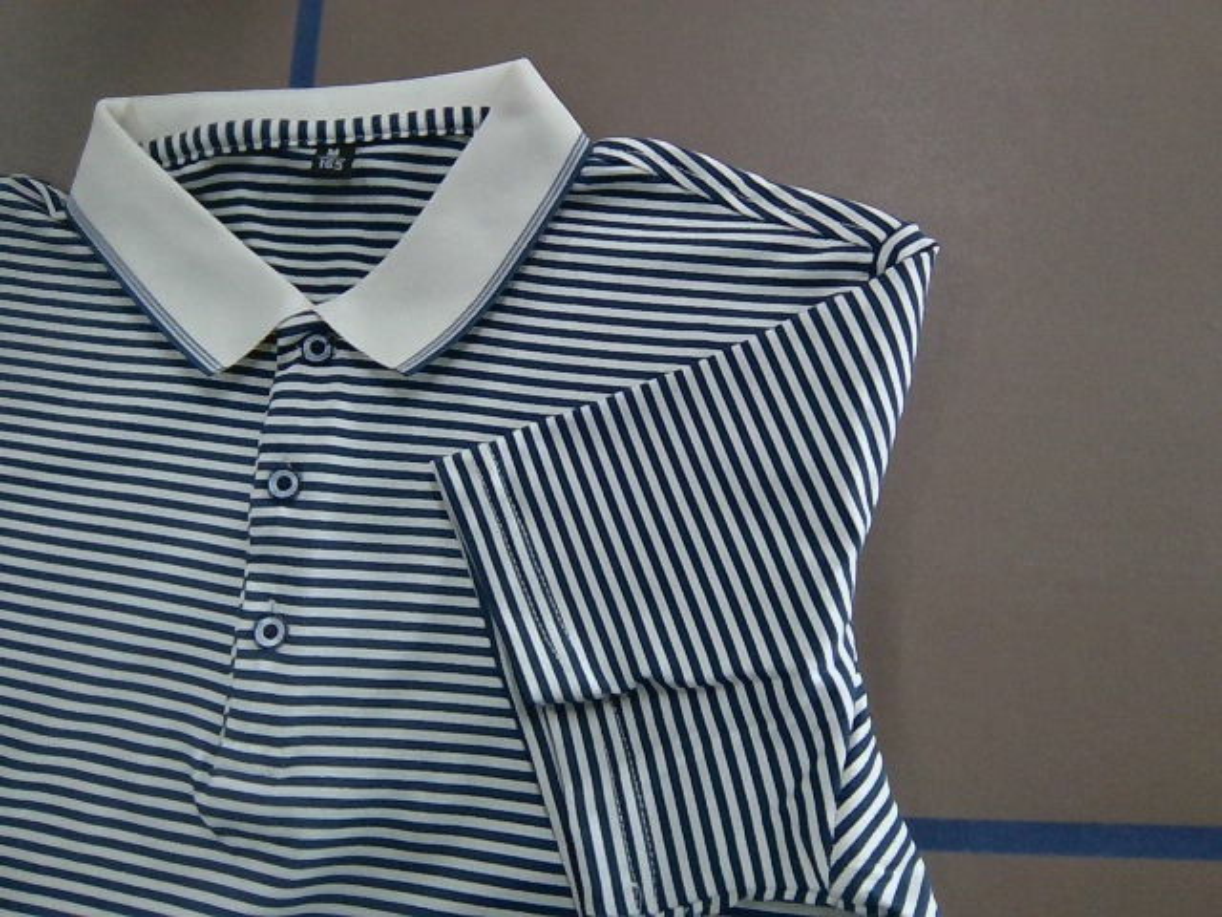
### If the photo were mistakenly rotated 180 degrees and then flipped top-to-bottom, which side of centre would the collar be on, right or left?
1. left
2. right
2.

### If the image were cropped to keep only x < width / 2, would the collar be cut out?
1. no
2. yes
1.

